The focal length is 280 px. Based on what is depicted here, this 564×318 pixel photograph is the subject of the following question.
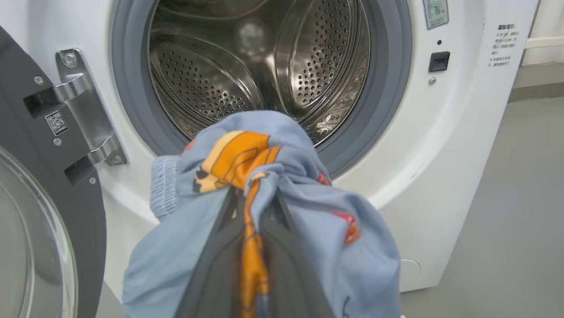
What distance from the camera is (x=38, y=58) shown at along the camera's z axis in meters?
0.232

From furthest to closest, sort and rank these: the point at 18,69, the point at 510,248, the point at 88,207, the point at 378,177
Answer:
the point at 510,248
the point at 378,177
the point at 88,207
the point at 18,69

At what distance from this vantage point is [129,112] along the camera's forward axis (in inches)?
11.34

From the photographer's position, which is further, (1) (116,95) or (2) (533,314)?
(2) (533,314)

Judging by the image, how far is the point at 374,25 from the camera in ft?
0.981

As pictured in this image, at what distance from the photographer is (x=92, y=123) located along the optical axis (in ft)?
0.915

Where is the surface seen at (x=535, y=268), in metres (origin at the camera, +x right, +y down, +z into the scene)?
(0.508, 0.218, 0.578)

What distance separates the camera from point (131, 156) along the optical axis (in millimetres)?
319

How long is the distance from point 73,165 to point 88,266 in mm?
104

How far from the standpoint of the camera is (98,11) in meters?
0.230

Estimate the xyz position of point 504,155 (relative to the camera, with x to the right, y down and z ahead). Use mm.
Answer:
(696, -12, 894)

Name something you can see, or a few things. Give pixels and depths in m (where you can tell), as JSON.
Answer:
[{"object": "door hinge", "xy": [80, 104], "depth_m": 0.262}, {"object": "garment", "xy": [291, 177]}, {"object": "steel drum", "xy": [251, 40]}]

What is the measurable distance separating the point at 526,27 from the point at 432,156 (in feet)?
0.557

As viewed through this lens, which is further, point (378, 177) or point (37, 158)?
point (378, 177)

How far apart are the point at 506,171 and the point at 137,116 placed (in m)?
0.969

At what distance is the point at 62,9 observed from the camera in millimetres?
223

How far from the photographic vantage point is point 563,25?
117.1 centimetres

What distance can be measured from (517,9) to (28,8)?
0.462 metres
